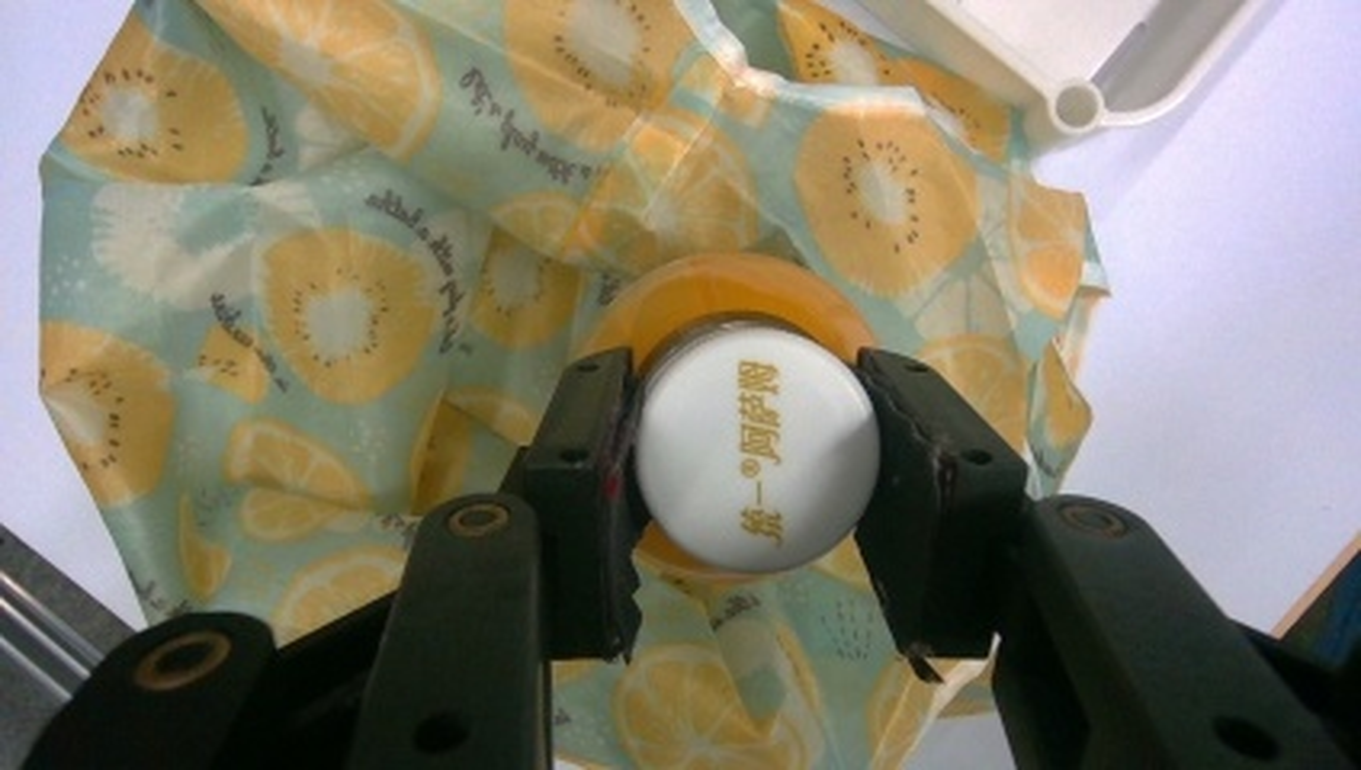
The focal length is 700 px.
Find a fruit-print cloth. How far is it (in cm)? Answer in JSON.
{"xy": [370, 184], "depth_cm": 17.0}
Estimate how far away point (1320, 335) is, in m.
0.246
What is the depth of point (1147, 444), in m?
0.249
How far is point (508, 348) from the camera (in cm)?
22.9
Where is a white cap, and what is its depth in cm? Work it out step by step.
Pixel: (759, 431)
Opposite edges: (757, 328), (757, 569)
Size in the image = 569 - 328 = 241 px
Physical size ~ 3.2 cm
Depth = focal length * physical size / size in the image = 700 * 3.2 / 241 = 9.3 cm
